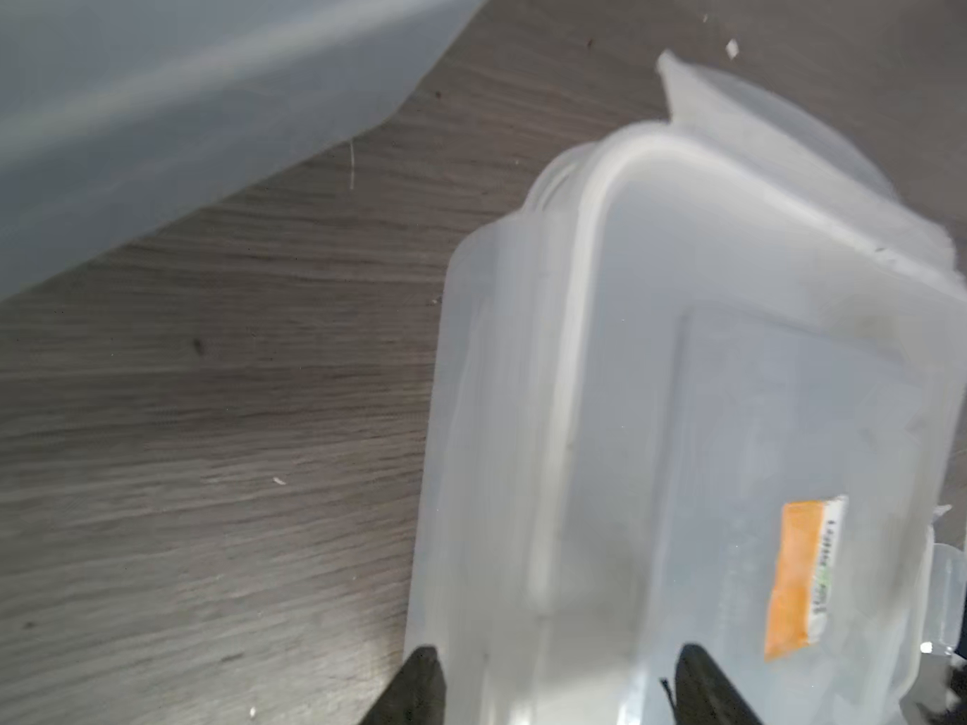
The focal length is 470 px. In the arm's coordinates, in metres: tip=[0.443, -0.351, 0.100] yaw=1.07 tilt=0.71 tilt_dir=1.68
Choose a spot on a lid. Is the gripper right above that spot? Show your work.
Lid: pixel (715, 318)
Going straight down, the gripper lands at: (421, 554)
Error right in the image ≈ 0.051 m
Error up in the image ≈ 0.069 m
Image right, in the arm's axes = (cos(yaw), sin(yaw)) = (cos(1.07), sin(1.07)) = (0.480, 0.877)
Image up, in the arm's axes = (-sin(yaw), cos(yaw)) = (-0.877, 0.480)
Move = error right × image right + error up × image up = 0.051 × (0.480, 0.877) + 0.069 × (-0.877, 0.480) = (-0.036, 0.078) m
Target = tip + move = (0.443, -0.351) + (-0.036, 0.078) = (0.407, -0.273) m
Distance to move = √((-0.036)² + 0.078²) = 0.086 m
Lined up (within 0.02 m)? 0.086 ≥ 0.02, so no
